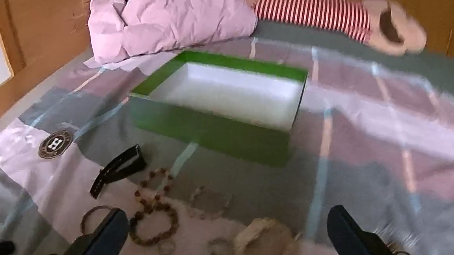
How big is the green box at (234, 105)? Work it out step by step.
Real size ≈ 29.5 cm
Endpoints: (139, 84), (294, 119)
Size in pixels = √((294 − 139)² + (119 − 84)²) = 159 px
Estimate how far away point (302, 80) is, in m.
0.458
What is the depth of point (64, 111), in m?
0.471
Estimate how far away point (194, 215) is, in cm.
30.1
